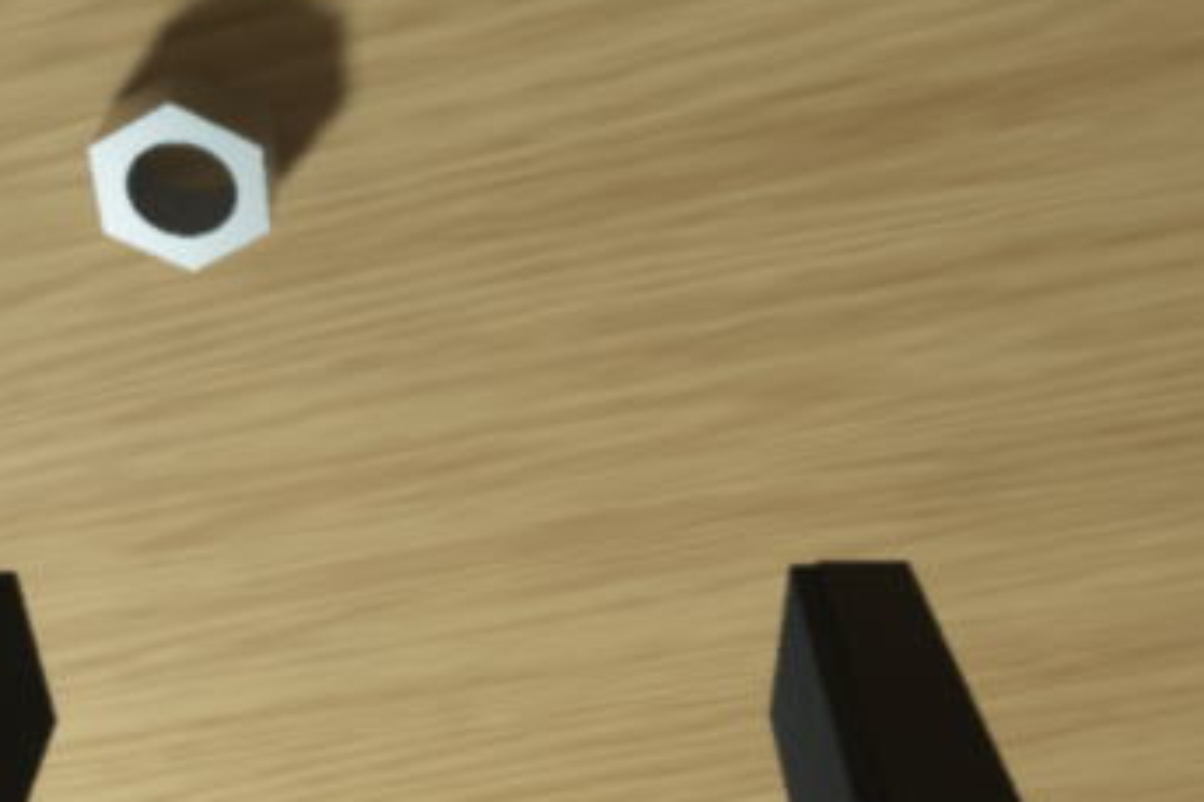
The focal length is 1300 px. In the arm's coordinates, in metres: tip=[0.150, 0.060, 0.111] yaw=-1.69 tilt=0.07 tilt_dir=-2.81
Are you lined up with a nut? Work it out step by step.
Nut: at (166, 204)
Going straight down, the gripper lands at: (418, 304)
Offset right in the picture ≈ -0.029 m
Offset up in the picture ≈ 0.019 m
Picture right, in the arm's axes = (cos(yaw), sin(yaw)) = (cos(-1.69), sin(-1.69)) = (-0.119, -0.993)
Picture up, in the arm's axes = (-sin(yaw), cos(yaw)) = (0.993, -0.119)
Move = offset right × picture right + offset up × picture up = -0.029 × (-0.119, -0.993) + 0.019 × (0.993, -0.119) = (0.022, 0.027) m
Target = tip + move = (0.150, 0.060) + (0.022, 0.027) = (0.172, 0.087) m
Length of the move = √(0.022² + 0.027²) = 0.035 m
Lined up (within 0.02 m)? 0.035 ≥ 0.02, so no
